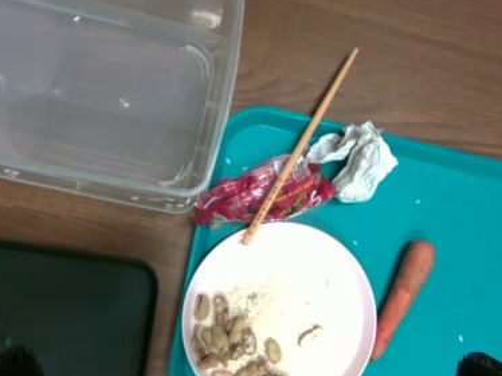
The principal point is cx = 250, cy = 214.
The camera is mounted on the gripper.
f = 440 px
> Relative to the camera, what is the 3D location of the carrot? Give three values in millimeters along the axes x right, y down, z forward.
[164, 51, 428]
> I'm trying to figure out where the red wrapper is compared to the tips of the gripper fingers. Can you give me x, y, z in millimeters? The axes follow the camera: x right, y down, z forward.
[-18, -43, 316]
> Determine where the white tissue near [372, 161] lies with respect to the gripper's fingertips, reporting x, y, z in millimeters with camera axes x right, y down, z forward.
[114, -82, 305]
